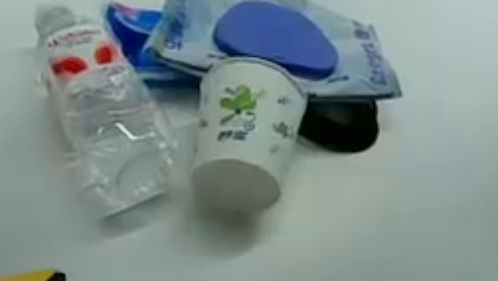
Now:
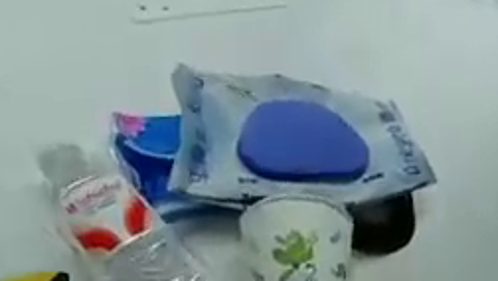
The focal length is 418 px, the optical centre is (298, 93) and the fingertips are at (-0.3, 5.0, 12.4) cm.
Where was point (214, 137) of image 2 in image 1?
[194, 17]
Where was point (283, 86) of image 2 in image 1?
out of view
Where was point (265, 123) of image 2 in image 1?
[244, 16]
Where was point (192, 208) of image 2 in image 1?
[165, 79]
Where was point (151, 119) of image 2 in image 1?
[143, 12]
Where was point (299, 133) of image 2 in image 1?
[273, 29]
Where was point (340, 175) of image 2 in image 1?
[307, 70]
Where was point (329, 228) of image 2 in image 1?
[278, 92]
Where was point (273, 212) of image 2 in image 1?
[228, 71]
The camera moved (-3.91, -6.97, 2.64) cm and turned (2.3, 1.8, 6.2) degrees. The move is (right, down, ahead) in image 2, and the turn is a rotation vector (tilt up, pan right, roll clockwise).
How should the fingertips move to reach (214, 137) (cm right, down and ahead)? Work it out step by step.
Match in image 1: (194, 17)
Lens distortion: small
Corrected for the turn = (194, 17) rotated by (-2.3, -1.8, -6.2) degrees = (174, 46)
Shift in y = 46 - 137 = -91 px
Pixels from centre = 46 - 93 = -47 px
Depth = (focal length * move down - pixels from centre * move ahead) / shift = (418 * (-6.97) - (-47) * 2.64) / (-91) = (-2913.46 - (-124.08)) / (-91) = -2789.38 / (-91) = 30.7 cm
Right of the camera = (x - centre x) * depth / focal length = (214 - 298) * 30.7 / 418 = -6.2 cm
Down from the camera = (y - centre y) * depth / focal length = (137 - 93) * 30.7 / 418 = 3.2 cm
From the fingertips = (right, down, depth) - fingertips = (-6.2, 3.2, 30.7) - (-0.3, 5.0, 12.4) = (-5.9, -1.8, 18.3) cm
Between the fingers? no
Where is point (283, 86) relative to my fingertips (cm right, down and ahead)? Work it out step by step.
Match in image 1: out of view, so can't triangulate
Estimated depth: about 36.4 cm
Right of the camera = (x - centre x) * depth / focal length = (283 - 298) * 36.4 / 418 = -1.3 cm
Down from the camera = (y - centre y) * depth / focal length = (86 - 93) * 36.4 / 418 = -0.6 cm
From the fingertips = (right, down, depth) - fingertips = (-1.3, -0.6, 36.4) - (-0.3, 5.0, 12.4) = (-1.0, -5.6, 24.0) cm
Between the fingers? no
